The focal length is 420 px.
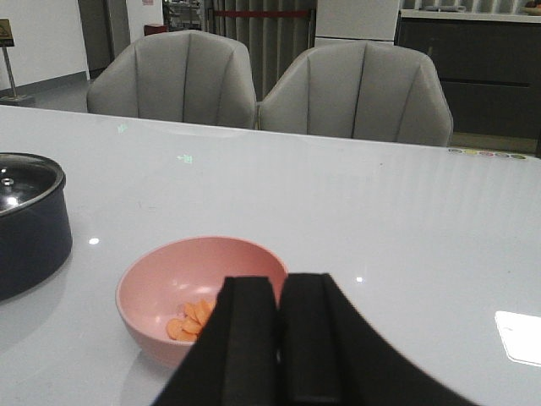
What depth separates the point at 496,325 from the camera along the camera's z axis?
0.380 metres

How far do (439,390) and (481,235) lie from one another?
0.517 metres

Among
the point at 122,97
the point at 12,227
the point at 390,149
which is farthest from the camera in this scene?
the point at 122,97

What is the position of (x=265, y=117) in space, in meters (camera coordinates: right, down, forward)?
(-0.005, -0.197, 1.089)

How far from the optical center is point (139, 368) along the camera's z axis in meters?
0.325

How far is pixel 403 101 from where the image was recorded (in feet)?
3.500

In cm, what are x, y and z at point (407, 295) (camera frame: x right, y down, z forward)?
(13.8, 10.1, 41.4)

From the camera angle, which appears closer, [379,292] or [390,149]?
[379,292]

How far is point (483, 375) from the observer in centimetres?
32.8

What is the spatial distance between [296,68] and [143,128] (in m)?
0.457

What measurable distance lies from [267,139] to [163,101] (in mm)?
517

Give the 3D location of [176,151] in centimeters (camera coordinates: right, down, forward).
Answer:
(-17.0, -7.7, 77.2)

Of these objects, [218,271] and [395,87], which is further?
[395,87]

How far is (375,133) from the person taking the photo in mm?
1116

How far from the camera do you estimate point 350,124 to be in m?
1.149

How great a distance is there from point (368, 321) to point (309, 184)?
0.306m

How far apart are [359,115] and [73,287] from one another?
2.956 feet

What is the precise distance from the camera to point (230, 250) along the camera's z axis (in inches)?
15.78

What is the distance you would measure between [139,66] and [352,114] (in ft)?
2.056

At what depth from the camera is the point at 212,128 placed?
916mm

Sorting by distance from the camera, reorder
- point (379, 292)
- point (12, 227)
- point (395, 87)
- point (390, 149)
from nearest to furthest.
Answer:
point (12, 227)
point (379, 292)
point (390, 149)
point (395, 87)

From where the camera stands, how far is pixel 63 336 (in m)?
0.353

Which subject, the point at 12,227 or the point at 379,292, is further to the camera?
the point at 379,292
